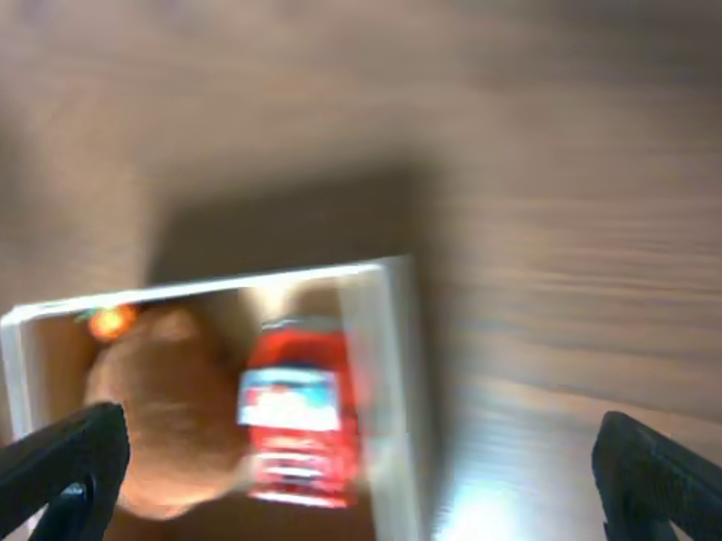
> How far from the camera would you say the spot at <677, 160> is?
26.1 centimeters.
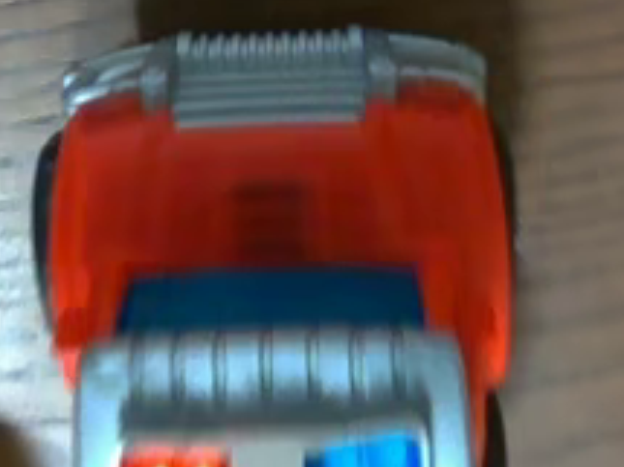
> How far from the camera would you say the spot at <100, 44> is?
14.2 centimeters.
